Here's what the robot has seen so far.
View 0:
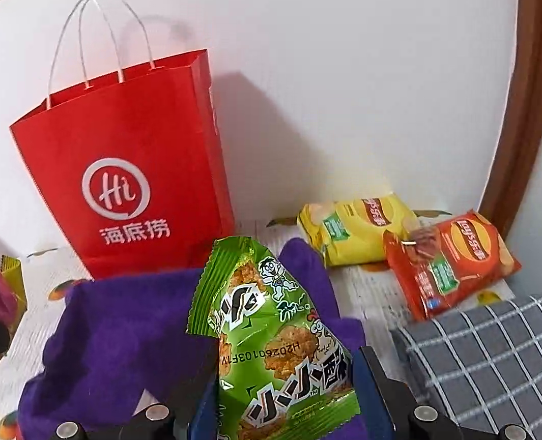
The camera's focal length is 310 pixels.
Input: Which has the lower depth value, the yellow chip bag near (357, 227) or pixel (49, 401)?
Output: pixel (49, 401)
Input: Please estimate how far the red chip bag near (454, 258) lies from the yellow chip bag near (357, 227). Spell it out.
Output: one hundred thirty-two millimetres
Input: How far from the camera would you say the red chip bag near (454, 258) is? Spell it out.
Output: three hundred thirty-one millimetres
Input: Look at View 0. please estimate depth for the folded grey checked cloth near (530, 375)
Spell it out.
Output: two hundred nine millimetres
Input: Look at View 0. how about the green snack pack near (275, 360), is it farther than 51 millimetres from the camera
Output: yes
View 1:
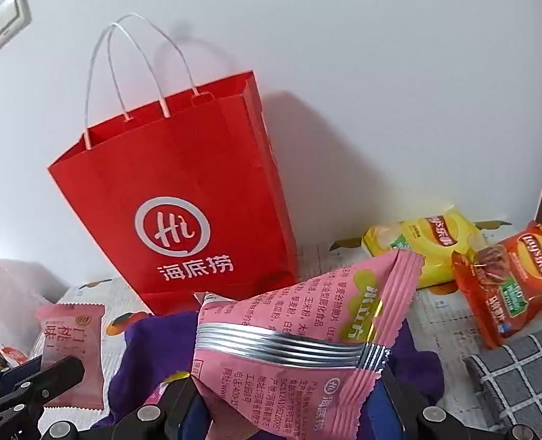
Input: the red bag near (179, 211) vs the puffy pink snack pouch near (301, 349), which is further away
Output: the red bag
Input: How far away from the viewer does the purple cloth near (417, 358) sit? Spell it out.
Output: two hundred forty-two millimetres
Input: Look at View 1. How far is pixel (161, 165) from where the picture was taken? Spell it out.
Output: two hundred eighty millimetres
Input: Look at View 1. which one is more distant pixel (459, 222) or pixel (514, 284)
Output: pixel (459, 222)
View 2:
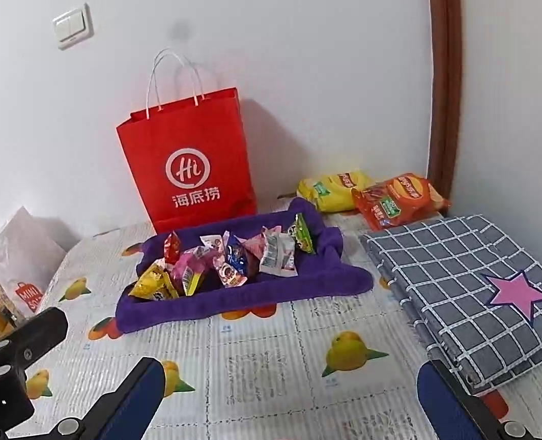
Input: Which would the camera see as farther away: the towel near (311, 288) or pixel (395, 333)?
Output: the towel near (311, 288)
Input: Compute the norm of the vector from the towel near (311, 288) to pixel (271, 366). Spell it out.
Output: one hundred thirty-four millimetres
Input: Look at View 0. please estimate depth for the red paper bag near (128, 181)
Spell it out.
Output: three hundred twenty millimetres
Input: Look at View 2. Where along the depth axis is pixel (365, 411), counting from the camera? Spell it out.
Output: two hundred seventy-nine millimetres
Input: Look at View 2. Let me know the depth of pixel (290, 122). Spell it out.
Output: six hundred eighty-two millimetres
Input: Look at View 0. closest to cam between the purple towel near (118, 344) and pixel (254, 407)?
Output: pixel (254, 407)
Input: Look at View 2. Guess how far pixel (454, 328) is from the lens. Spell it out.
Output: three hundred sixteen millimetres
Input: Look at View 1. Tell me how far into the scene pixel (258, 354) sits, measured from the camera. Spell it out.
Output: eighty-five millimetres
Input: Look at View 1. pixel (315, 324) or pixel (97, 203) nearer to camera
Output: pixel (315, 324)
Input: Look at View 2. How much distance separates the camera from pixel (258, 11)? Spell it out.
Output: five hundred forty-one millimetres
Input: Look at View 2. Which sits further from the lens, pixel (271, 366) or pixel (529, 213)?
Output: pixel (529, 213)
